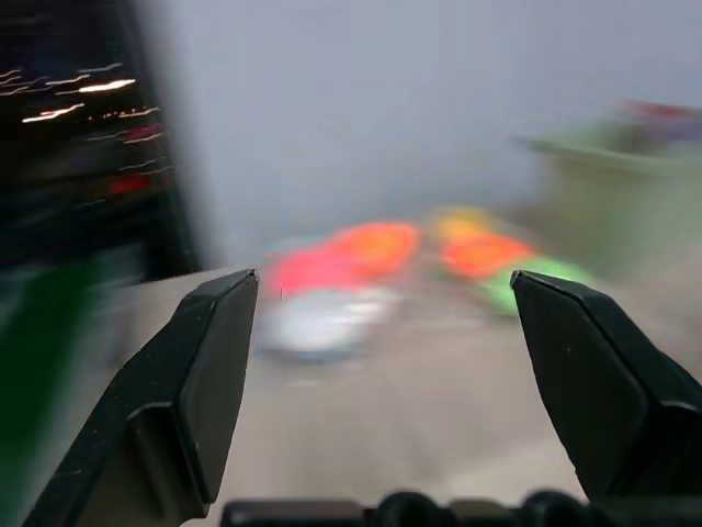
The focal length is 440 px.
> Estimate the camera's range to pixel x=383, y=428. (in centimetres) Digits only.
30.9
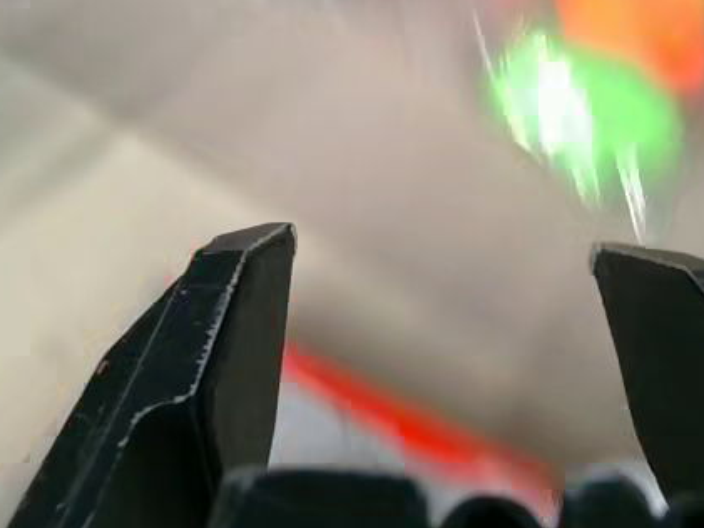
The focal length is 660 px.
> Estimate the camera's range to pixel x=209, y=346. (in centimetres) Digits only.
6.7
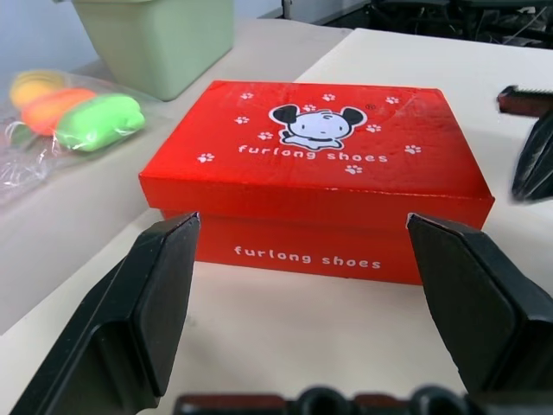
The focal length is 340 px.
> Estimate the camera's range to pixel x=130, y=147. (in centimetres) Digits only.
36.8
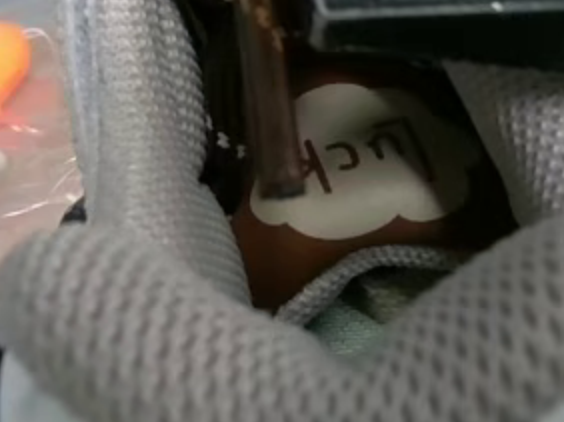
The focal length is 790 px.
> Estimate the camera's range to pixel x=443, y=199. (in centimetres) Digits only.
7.8
